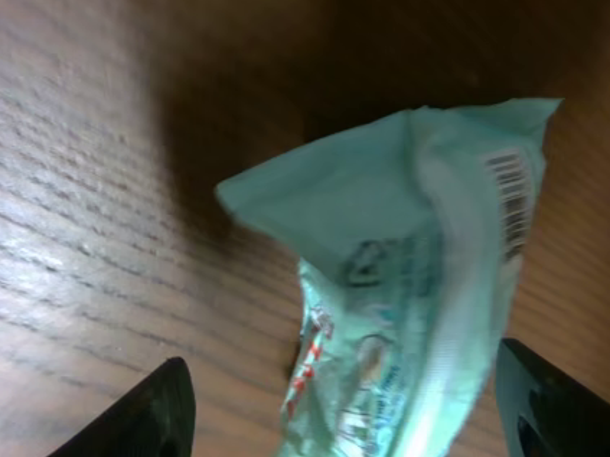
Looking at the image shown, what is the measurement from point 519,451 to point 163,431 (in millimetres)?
64

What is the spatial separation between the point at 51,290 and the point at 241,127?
0.199ft

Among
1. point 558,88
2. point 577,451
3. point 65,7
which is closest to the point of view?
point 577,451

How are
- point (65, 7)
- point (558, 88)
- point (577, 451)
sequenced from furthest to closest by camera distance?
point (558, 88), point (65, 7), point (577, 451)

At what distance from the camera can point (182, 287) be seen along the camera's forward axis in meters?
0.124

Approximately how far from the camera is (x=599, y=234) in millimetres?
153

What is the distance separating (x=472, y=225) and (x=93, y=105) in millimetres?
83

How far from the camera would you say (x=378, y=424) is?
0.104m

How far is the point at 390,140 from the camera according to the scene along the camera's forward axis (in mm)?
97

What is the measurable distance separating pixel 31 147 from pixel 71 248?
0.082 ft

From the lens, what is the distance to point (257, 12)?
0.100 metres

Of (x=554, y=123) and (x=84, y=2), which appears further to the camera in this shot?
(x=554, y=123)

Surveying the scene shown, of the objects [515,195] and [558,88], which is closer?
[515,195]

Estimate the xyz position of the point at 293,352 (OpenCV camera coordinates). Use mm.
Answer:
(-3, 37, 142)

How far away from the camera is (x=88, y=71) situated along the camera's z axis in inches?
3.84

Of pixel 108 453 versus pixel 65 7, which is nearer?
pixel 108 453

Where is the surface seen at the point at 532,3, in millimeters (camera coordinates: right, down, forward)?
(57, -57, 113)

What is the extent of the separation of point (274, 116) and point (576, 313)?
134mm

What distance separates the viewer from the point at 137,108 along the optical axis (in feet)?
0.338

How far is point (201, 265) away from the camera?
12.3cm

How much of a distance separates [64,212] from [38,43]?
0.119 ft

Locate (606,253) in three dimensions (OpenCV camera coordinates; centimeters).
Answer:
(10.5, 0.9, 15.7)

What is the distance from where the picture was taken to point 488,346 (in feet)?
0.335
